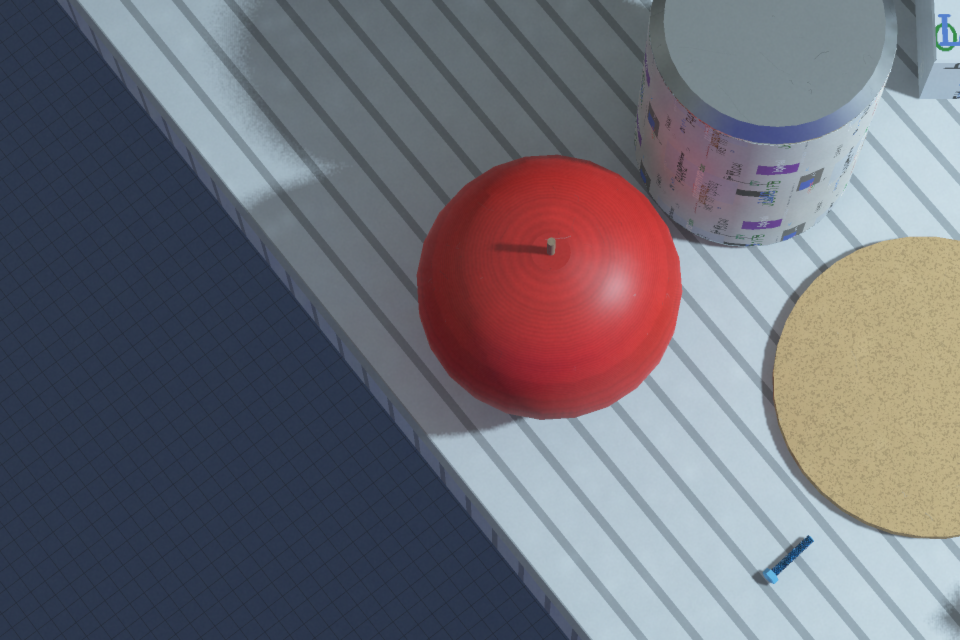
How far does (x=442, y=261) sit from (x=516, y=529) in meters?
0.098

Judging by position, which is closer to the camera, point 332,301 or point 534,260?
point 534,260

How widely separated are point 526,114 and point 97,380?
85.4 centimetres

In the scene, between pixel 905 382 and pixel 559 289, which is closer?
pixel 559 289

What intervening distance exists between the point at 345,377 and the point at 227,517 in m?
0.115

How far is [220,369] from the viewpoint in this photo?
174.0 centimetres

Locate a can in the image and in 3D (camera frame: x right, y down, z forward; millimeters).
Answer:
(758, 110), at (82, -62, 815)

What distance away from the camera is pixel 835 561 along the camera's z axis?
2.918 ft

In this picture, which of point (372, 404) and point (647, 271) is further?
point (372, 404)

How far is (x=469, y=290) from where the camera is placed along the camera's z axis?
2.764 ft

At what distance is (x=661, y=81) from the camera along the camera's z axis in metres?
0.826

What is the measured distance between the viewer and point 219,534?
5.615 feet

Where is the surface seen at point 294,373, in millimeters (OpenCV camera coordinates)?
(-117, 34, 1739)

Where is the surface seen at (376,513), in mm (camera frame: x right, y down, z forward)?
(-64, 120, 1714)

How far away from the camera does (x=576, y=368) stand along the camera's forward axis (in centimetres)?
84.3

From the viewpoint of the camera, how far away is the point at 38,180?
69.90 inches

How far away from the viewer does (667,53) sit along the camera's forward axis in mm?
820

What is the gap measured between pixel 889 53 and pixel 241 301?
972 millimetres
